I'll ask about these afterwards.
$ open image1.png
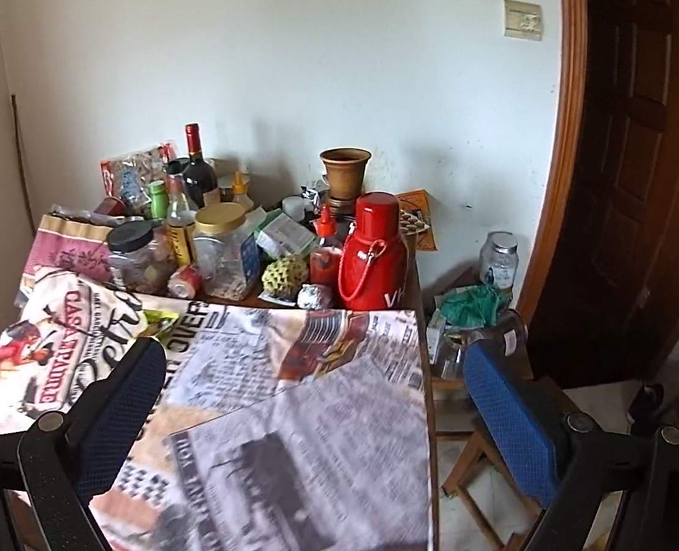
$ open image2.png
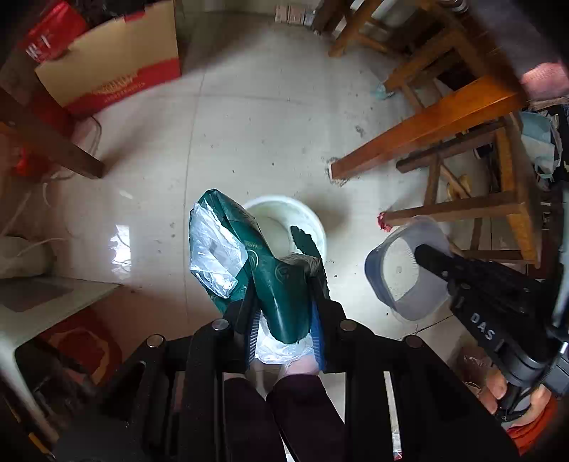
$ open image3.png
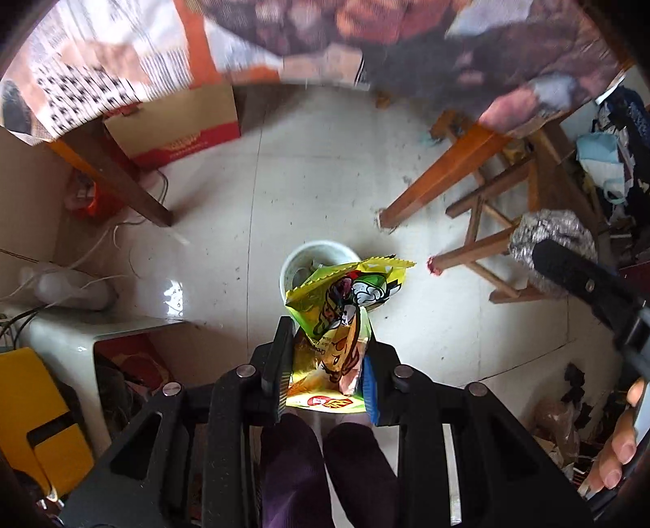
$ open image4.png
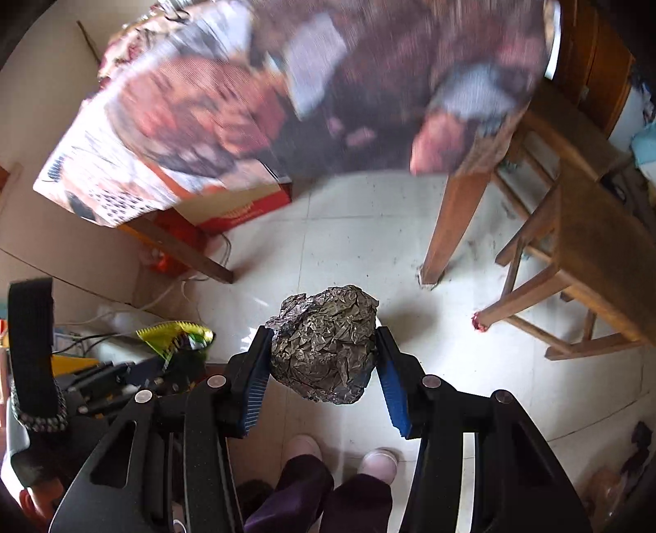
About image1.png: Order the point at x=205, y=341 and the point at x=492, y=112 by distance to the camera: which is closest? point at x=205, y=341
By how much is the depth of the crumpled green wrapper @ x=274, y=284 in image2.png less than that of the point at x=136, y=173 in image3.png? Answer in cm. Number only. 52.6
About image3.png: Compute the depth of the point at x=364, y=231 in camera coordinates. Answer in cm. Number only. 73.7
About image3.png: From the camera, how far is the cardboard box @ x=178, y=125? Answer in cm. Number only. 53.7
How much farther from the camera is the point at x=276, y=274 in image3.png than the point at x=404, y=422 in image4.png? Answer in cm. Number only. 61.1
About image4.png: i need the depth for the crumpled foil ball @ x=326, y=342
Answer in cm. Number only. 10.1
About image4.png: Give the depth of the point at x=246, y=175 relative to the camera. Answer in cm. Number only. 26.5
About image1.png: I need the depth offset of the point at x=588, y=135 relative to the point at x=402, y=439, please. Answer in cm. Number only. 98.5
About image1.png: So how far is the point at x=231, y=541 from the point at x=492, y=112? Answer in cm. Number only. 87.6
